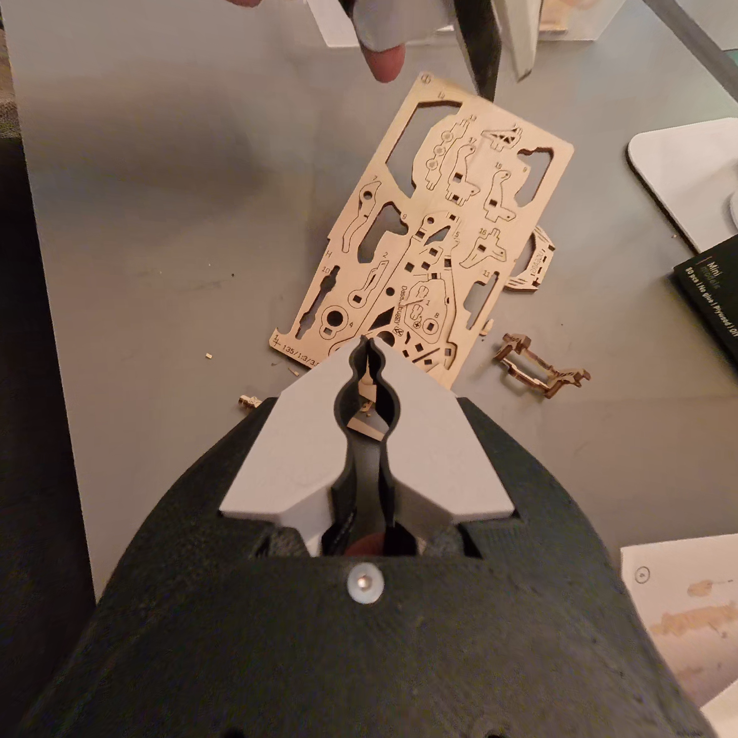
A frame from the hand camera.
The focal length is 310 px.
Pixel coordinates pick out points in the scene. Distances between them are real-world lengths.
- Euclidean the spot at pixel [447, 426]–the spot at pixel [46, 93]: 292 mm
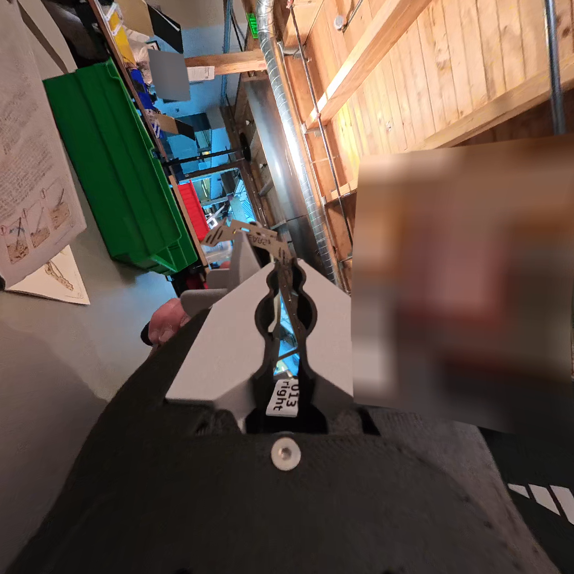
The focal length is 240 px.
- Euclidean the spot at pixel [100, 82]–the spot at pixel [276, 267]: 443 mm
